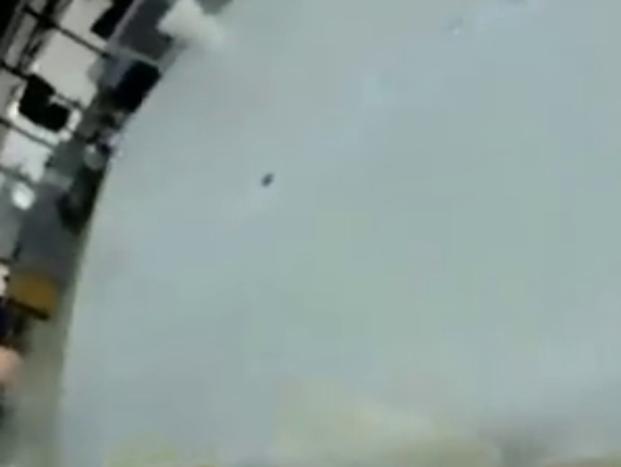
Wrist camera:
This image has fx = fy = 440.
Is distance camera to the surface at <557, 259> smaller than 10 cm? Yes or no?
no
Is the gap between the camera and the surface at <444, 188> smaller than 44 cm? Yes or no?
yes
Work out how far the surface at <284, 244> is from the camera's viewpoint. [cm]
roughly 26.8 cm
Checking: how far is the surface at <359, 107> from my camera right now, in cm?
roughly 27.3 cm
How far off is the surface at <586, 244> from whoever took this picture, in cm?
roughly 13.3 cm
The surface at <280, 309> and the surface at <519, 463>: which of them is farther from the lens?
the surface at <280, 309>
